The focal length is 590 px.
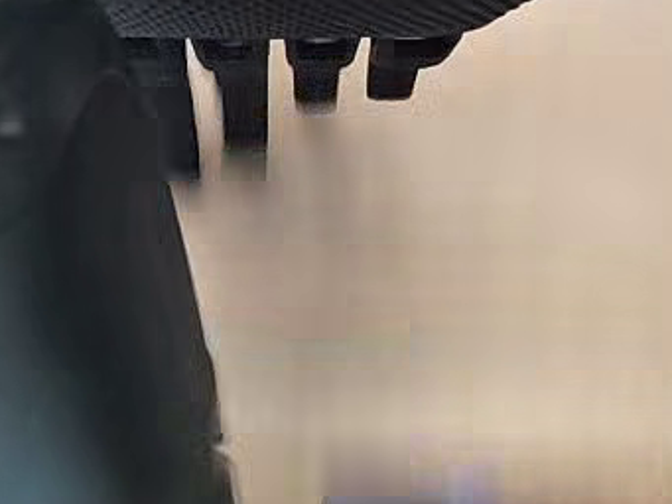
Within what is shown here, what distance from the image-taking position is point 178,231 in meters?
0.069

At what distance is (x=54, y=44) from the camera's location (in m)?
0.048

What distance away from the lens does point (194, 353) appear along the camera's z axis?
7.2 centimetres

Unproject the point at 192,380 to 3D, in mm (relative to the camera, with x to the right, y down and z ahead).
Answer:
(-17, 15, 71)

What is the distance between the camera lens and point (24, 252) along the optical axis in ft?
0.154

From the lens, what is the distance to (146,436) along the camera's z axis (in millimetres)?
63

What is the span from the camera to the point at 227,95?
0.446 ft

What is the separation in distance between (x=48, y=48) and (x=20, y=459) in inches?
1.48

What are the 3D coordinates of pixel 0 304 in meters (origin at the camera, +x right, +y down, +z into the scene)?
(-0.028, 0.004, 0.047)

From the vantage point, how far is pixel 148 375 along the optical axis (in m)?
0.062

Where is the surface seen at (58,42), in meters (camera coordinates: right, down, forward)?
(-0.024, -0.018, 0.048)

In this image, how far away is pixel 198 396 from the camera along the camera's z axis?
0.074 m

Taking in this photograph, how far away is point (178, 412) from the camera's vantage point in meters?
0.068
